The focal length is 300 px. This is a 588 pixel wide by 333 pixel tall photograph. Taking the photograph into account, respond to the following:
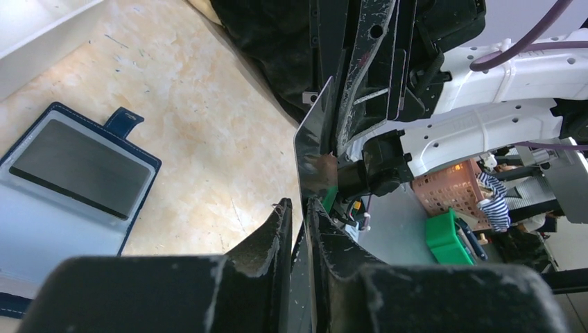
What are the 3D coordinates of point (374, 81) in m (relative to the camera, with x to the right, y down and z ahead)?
(0.052, -0.059, 0.206)

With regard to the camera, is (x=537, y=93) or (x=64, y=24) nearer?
(x=64, y=24)

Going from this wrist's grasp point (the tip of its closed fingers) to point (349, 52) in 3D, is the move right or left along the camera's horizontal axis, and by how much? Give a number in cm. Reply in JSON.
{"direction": "right", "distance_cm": 3.0}

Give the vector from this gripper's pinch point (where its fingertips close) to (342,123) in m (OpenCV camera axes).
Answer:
(0.025, -0.044, 0.023)

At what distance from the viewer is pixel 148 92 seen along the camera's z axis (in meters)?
0.333

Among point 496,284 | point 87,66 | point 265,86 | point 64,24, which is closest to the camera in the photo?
point 496,284

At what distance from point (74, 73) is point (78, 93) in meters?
0.021

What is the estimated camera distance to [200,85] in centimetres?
40.0

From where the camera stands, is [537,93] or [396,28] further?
[537,93]

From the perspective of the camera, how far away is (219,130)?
397 millimetres

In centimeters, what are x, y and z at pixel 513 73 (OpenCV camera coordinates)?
(22.7, -9.9, 31.3)

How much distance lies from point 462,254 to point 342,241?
2.694ft

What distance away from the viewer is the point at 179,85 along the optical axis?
0.372 m

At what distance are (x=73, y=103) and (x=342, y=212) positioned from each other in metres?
0.406

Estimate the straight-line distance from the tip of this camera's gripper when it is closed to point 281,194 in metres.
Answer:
0.299

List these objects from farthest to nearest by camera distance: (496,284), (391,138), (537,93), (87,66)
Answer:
(391,138)
(537,93)
(87,66)
(496,284)

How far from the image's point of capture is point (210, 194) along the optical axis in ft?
1.142

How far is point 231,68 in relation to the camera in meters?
0.465

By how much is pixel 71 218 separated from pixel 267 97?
0.345 m

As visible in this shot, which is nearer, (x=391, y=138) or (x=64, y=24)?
(x=64, y=24)

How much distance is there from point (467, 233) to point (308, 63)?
2.095ft

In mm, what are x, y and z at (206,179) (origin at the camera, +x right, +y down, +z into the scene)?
(-109, 15, 353)

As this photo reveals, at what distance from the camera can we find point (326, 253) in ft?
0.260

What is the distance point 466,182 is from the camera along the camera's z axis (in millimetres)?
808

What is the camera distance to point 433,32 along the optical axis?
0.854ft

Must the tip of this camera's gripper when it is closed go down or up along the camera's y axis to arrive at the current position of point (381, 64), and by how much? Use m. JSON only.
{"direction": "up", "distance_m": 0.089}

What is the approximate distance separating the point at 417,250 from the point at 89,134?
0.740 meters
